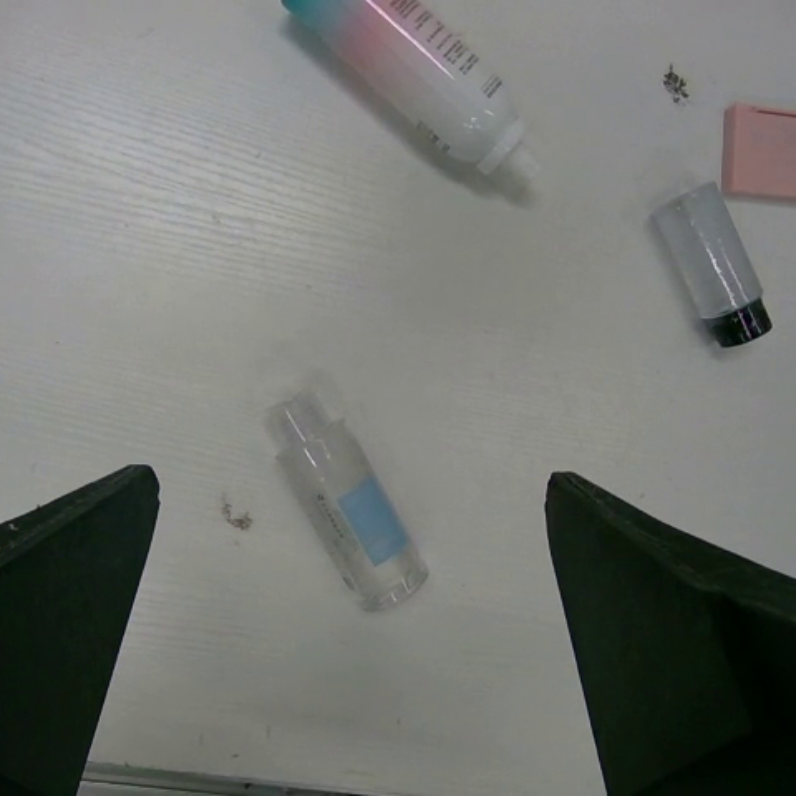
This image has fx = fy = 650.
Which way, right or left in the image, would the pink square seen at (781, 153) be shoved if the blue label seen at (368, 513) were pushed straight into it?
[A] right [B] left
A
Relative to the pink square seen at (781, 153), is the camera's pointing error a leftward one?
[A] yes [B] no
A
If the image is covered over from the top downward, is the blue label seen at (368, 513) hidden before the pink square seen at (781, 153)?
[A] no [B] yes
A
